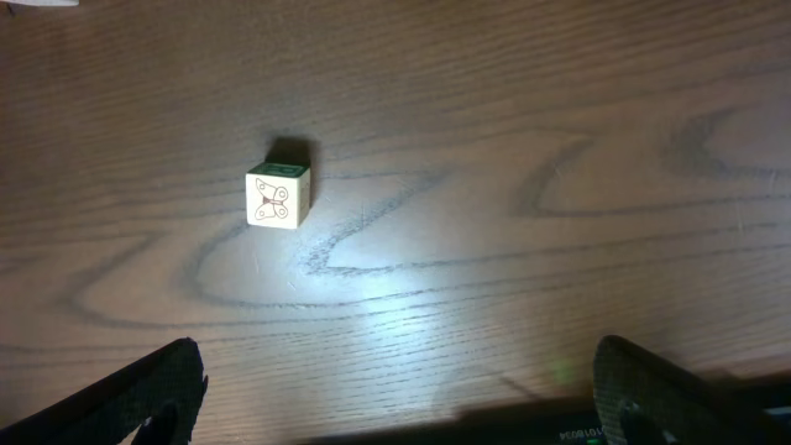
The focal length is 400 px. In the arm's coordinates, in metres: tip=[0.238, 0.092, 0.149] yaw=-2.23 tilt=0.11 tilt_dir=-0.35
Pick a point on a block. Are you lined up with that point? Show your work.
Block: at (276, 181)
Spot straight below the gripper: (402, 192)
Error right in the image ≈ -0.069 m
Error up in the image ≈ 0.014 m
Image right, in the arm's axes = (cos(yaw), sin(yaw)) = (cos(-2.23), sin(-2.23)) = (-0.612, -0.790)
Image up, in the arm's axes = (-sin(yaw), cos(yaw)) = (0.790, -0.612)
Move = error right * image right + error up * image up = -0.069 * (-0.612, -0.790) + 0.014 * (0.790, -0.612) = (0.053, 0.046) m
Target = tip + move = (0.238, 0.092) + (0.053, 0.046) = (0.291, 0.138) m
Length of the move = sqrt(0.053^2 + 0.046^2) = 0.070 m
Lined up (within 0.02 m)? 0.070 >= 0.02, so no
